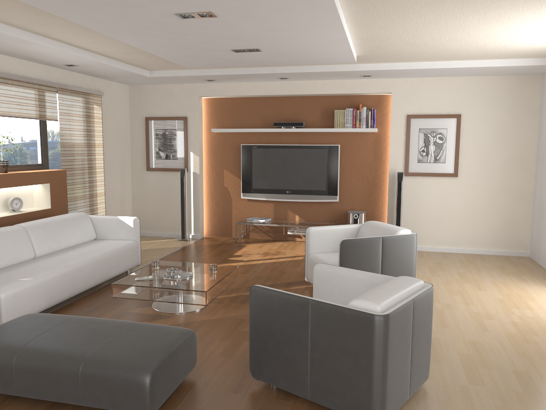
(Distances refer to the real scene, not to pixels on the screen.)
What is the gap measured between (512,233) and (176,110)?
5.41 m

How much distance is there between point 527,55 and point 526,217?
90.7 inches

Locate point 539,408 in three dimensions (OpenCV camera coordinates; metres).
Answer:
(1.57, 1.19, 2.78)

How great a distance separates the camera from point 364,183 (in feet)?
24.1

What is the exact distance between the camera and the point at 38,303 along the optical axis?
13.4ft

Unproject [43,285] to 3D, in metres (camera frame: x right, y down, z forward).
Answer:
(-2.01, 0.70, 4.14)

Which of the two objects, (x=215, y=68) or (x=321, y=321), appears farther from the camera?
(x=215, y=68)

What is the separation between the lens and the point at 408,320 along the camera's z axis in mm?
2650

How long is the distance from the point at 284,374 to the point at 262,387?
0.83 feet

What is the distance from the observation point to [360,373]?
8.24 ft

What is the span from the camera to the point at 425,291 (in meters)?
2.84

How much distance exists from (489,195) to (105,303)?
17.3ft

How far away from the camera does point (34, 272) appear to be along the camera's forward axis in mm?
4238

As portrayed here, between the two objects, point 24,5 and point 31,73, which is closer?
point 24,5

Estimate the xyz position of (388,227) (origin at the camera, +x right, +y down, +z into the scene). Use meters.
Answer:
(1.19, 0.23, 4.87)

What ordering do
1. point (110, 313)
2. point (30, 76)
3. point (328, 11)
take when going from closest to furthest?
point (328, 11) → point (110, 313) → point (30, 76)

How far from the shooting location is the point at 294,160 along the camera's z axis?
7.48 meters

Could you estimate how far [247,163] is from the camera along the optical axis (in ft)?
25.1

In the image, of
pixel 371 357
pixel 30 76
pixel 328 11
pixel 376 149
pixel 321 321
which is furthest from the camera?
pixel 376 149

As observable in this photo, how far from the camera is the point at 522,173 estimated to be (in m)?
6.59

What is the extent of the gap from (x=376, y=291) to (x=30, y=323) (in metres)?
2.25

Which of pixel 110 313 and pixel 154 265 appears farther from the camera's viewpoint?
pixel 154 265

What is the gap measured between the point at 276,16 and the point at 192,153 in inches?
169
